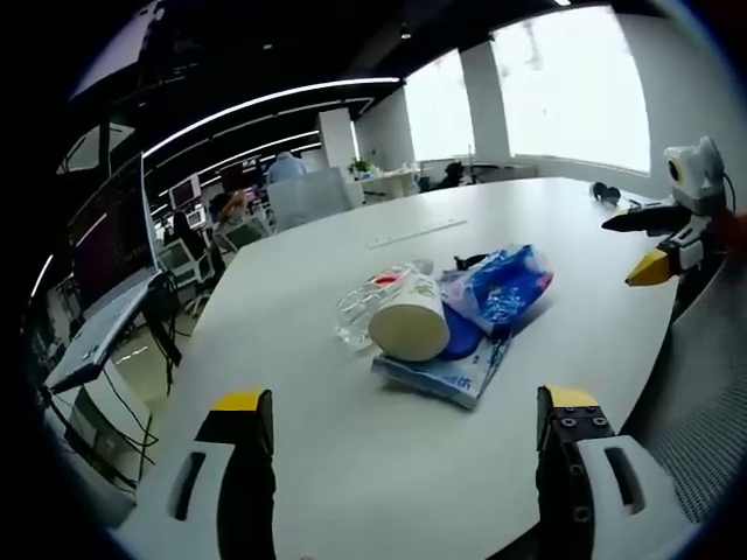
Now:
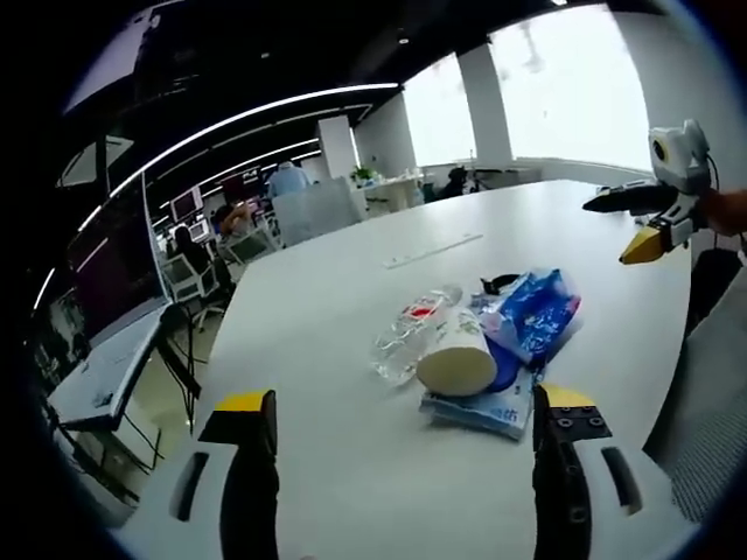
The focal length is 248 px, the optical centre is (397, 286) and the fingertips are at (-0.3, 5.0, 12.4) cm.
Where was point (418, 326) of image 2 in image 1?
[380, 292]
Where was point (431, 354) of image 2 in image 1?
[380, 310]
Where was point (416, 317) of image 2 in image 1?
[380, 285]
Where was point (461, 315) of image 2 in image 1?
[419, 280]
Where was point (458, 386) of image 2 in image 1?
[411, 349]
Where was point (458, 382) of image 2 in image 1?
[410, 344]
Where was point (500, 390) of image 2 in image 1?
[457, 358]
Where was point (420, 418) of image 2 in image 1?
[374, 379]
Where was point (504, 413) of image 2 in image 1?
[458, 381]
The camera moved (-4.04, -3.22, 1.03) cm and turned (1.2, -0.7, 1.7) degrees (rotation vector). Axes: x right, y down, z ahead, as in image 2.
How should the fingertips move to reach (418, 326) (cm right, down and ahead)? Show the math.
Same point in image 1: (380, 292)
Lens distortion: small
Without the rotation = (380, 292) rotated by (-1.2, 0.7, -1.7) degrees = (383, 298)
Shift in x = 383 - 418 = -35 px
Pixels from centre = 383 - 397 = -14 px
Depth = (focal length * move right - pixels from centre * move ahead) / shift = (248 * (-4.04) - (-14) * 1.03) / (-35) = (-1001.92 - (-14.42)) / (-35) = -987.5 / (-35) = 28.2 cm
Right of the camera = (x - centre x) * depth / focal length = (418 - 397) * 28.2 / 248 = 2.4 cm
Down from the camera = (y - centre y) * depth / focal length = (326 - 286) * 28.2 / 248 = 4.5 cm
Offset = (right, down, depth) - fingertips = (2.4, 4.5, 28.2) - (-0.3, 5.0, 12.4) = (2.7, -0.5, 15.8) cm
Between the fingers? no
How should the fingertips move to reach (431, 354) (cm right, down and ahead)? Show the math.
Same point in image 1: (380, 310)
Lens distortion: small
Without the rotation = (380, 310) rotated by (-1.2, 0.7, -1.7) degrees = (384, 316)
Shift in x = 384 - 431 = -47 px
Pixels from centre = 384 - 397 = -13 px
Depth = (focal length * move right - pixels from centre * move ahead) / shift = (248 * (-4.04) - (-13) * 1.03) / (-47) = (-1001.92 - (-13.39)) / (-47) = -988.53 / (-47) = 21.0 cm
Right of the camera: about 3.0 cm
Down from the camera: about 5.9 cm
Offset = (right, down, depth) - fingertips = (3.0, 5.9, 21.0) - (-0.3, 5.0, 12.4) = (3.3, 0.9, 8.6) cm
Between the fingers? no
